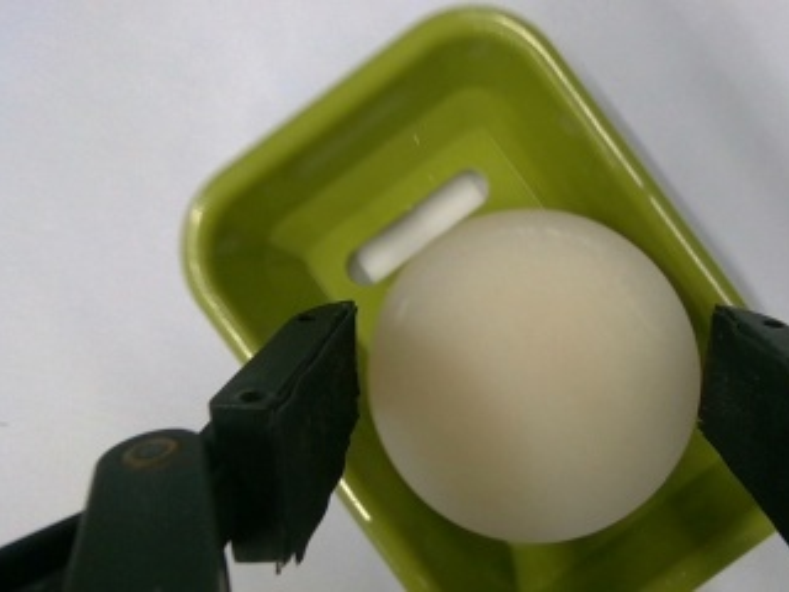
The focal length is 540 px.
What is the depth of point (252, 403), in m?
0.064
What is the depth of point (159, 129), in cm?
14.6
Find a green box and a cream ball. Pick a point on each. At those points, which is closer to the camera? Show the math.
Green box: pixel (245, 265), depth ≈ 12.1 cm
Cream ball: pixel (531, 376), depth ≈ 9.8 cm
Depths: 9.8 < 12.1
Answer: cream ball
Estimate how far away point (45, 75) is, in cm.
14.7
